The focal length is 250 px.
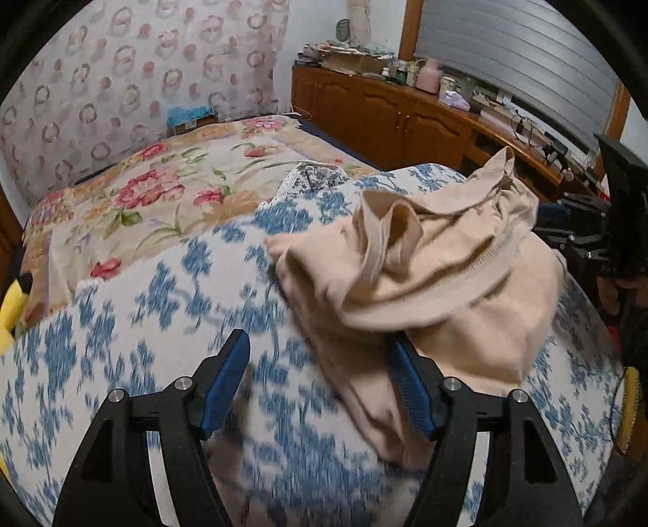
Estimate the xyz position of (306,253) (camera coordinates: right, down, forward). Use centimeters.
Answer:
(-0.6, -1.0, 12.0)

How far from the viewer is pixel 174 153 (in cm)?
82.9

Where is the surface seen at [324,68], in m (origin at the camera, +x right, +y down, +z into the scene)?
(0.038, -1.407, 1.302)

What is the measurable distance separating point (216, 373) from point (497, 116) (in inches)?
63.05

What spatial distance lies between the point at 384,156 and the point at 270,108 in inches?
38.60

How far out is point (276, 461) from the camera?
9.7 centimetres

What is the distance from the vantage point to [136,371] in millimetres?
113

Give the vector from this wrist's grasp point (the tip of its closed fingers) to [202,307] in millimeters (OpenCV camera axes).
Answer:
(-72, -14, 14)

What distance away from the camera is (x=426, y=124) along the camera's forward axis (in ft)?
3.332

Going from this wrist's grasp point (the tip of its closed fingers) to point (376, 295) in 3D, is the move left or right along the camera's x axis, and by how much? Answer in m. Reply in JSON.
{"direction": "right", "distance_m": 0.024}

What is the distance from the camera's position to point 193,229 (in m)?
0.552

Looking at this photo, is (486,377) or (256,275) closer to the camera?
(486,377)

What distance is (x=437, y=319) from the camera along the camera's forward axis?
0.101 metres

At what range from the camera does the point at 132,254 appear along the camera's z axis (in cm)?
47.9

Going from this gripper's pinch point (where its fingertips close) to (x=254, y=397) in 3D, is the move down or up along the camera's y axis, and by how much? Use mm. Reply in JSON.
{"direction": "down", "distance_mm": 29}

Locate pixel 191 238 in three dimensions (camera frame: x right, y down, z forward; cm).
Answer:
(-10.0, -2.7, 17.9)

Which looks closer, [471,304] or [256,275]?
[471,304]

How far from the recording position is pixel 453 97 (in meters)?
0.907

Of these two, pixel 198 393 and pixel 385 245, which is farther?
pixel 385 245

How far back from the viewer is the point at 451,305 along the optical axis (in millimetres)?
103

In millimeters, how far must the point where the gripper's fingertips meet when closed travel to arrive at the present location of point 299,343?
14

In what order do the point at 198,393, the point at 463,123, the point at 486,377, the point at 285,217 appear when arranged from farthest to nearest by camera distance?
the point at 463,123 → the point at 285,217 → the point at 486,377 → the point at 198,393

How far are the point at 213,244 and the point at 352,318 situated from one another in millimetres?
127

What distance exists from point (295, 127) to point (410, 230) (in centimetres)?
117.0

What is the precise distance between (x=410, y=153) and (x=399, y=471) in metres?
1.407

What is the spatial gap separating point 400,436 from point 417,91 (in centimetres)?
160.4

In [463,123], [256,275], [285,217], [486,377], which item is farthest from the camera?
[463,123]
